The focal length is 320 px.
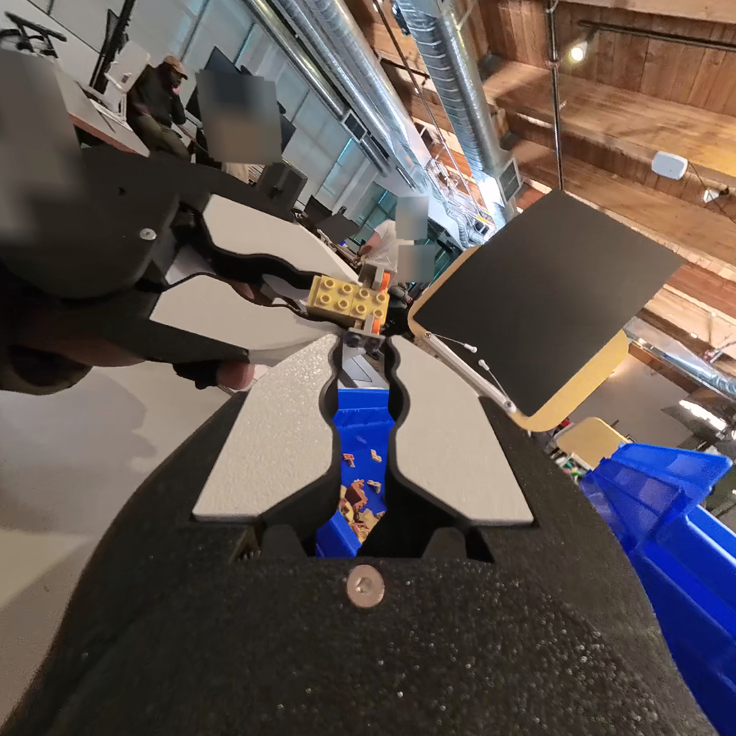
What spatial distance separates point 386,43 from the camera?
420.8cm

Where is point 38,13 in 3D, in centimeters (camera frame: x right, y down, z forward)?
(-387.2, -417.6, 366.4)

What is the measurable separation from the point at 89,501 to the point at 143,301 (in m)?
0.158

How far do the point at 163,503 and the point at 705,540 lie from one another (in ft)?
1.036

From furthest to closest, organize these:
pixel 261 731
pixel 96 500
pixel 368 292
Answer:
1. pixel 96 500
2. pixel 368 292
3. pixel 261 731

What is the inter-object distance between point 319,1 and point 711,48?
3913 mm

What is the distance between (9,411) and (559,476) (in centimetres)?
31.6

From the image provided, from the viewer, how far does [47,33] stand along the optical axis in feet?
5.467

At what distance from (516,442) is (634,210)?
16.695 ft

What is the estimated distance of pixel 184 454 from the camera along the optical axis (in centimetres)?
7.5

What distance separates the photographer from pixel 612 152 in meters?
3.579

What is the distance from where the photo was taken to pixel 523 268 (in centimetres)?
62.9

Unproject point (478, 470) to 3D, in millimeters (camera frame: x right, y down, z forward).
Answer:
(25, 23, 74)

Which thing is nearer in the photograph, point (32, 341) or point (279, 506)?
point (279, 506)

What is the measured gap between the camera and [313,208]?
4.373 meters

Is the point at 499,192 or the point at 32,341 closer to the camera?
the point at 32,341

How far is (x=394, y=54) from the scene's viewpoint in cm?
421.6

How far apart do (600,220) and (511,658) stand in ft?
2.707

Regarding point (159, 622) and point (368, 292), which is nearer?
point (159, 622)

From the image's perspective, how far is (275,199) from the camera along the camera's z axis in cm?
195.8

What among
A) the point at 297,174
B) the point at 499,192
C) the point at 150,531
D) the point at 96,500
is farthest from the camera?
the point at 499,192

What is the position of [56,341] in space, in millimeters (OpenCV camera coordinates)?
(-159, -14, 163)

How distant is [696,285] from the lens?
13.682ft
